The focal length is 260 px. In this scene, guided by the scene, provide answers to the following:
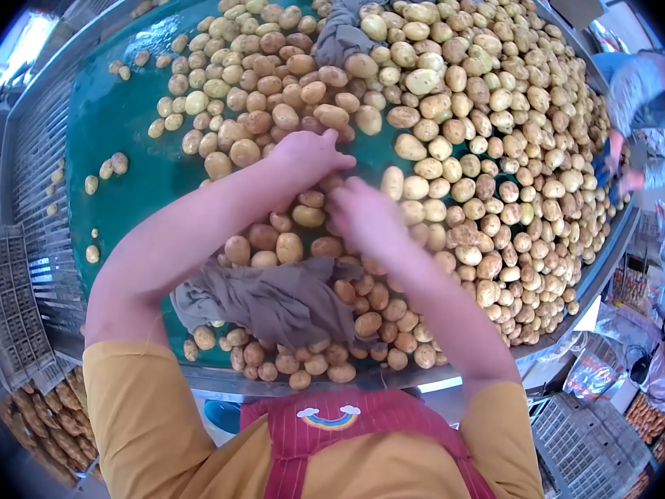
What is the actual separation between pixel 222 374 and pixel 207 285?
0.226m

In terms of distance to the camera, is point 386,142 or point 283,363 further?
point 283,363

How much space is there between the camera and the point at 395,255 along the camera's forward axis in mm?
298

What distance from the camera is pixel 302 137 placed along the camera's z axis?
11.99 inches

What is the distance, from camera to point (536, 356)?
1.399ft

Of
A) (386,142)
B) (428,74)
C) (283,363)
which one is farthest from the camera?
(283,363)

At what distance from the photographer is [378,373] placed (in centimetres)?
46.1

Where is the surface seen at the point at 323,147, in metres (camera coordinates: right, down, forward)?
(-0.012, -0.135, 0.321)

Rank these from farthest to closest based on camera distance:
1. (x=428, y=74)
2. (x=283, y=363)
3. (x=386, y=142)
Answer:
(x=283, y=363) > (x=386, y=142) > (x=428, y=74)

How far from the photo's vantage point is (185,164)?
1.294ft

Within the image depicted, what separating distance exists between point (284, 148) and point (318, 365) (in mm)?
373

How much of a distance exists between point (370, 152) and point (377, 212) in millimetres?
148

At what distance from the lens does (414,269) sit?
0.952 feet

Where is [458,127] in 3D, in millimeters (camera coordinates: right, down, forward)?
(204, -199, 344)

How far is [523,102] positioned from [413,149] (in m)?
0.256

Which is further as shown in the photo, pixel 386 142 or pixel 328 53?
pixel 386 142

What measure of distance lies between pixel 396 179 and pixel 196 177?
1.134 feet

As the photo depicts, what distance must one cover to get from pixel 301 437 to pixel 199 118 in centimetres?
47.7

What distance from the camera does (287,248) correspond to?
1.286ft

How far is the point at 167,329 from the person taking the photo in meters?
0.471

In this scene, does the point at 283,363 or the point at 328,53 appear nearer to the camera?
the point at 328,53

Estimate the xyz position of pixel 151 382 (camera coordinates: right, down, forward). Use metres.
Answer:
(-0.140, 0.102, 0.139)

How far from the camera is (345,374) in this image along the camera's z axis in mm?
429
